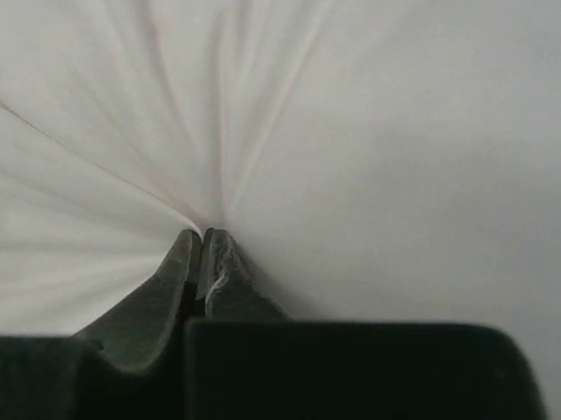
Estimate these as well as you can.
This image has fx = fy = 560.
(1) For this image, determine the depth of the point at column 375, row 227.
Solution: approximately 0.158 m
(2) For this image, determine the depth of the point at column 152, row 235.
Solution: approximately 0.177 m
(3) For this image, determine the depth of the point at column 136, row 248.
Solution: approximately 0.179 m
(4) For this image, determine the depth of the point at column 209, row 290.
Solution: approximately 0.098 m
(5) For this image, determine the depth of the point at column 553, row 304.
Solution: approximately 0.152 m
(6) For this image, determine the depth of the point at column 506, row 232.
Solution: approximately 0.153 m
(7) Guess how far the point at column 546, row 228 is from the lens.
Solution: approximately 0.151 m
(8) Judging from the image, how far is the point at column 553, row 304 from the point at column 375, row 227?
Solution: approximately 0.049 m
